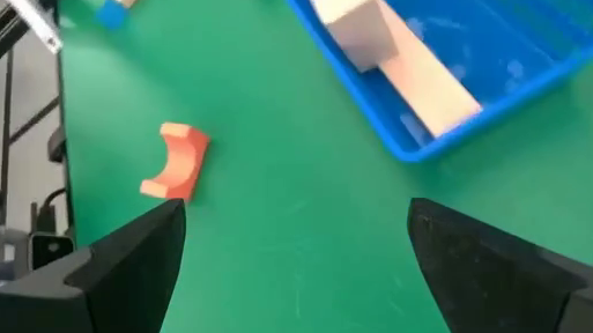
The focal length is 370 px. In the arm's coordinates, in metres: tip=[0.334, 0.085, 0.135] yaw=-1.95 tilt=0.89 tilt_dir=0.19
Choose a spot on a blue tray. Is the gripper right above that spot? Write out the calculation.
Blue tray: pixel (535, 24)
Going straight down, the gripper lands at: (408, 247)
Gap right in the image ≈ 0.085 m
Gap up in the image ≈ 0.113 m
Image right, in the arm's axes = (cos(yaw), sin(yaw)) = (cos(-1.95), sin(-1.95)) = (-0.370, -0.929)
Image up, in the arm's axes = (-sin(yaw), cos(yaw)) = (0.929, -0.370)
Move = gap right · image right + gap up · image up = 0.085 · (-0.370, -0.929) + 0.113 · (0.929, -0.370) = (0.074, -0.121) m
New position = tip + move = (0.334, 0.085) + (0.074, -0.121) = (0.408, -0.036) m
Distance to move = √(0.074² + (-0.121)²) = 0.142 m
Lined up (within 0.02 m)? 0.142 ≥ 0.02, so no
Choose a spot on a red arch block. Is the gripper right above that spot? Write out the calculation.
Red arch block: pixel (175, 161)
Going straight down, the gripper lands at: (408, 247)
Gap right in the image ≈ -0.171 m
Gap up in the image ≈ 0.077 m
Image right, in the arm's axes = (cos(yaw), sin(yaw)) = (cos(-1.95), sin(-1.95)) = (-0.370, -0.929)
Image up, in the arm's axes = (-sin(yaw), cos(yaw)) = (0.929, -0.370)
Move = gap right · image right + gap up · image up = -0.171 · (-0.370, -0.929) + 0.077 · (0.929, -0.370) = (0.135, 0.130) m
New position = tip + move = (0.334, 0.085) + (0.135, 0.130) = (0.469, 0.215) m
Distance to move = √(0.135² + 0.130²) = 0.187 m
Lined up (within 0.02 m)? 0.187 ≥ 0.02, so no
